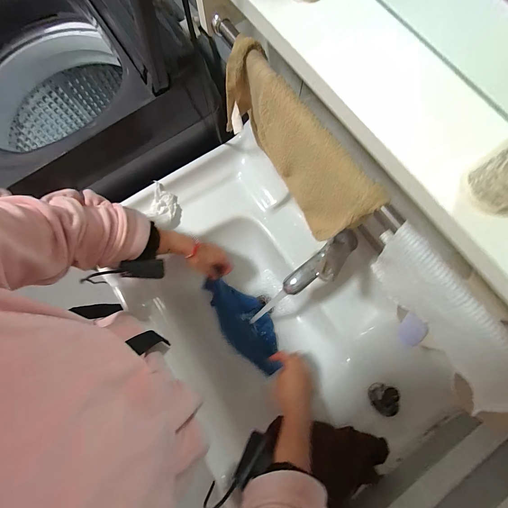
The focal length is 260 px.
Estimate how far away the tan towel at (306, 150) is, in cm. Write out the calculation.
Edges: (235, 40), (378, 209)
True size ≈ 32.0 cm
Size in pixels = √((378 − 235)² + (209 − 40)²) = 221 px
Distance = focal length × true size ÷ size in pixels = 260 × 32.0 ÷ 221 = 37.6 cm
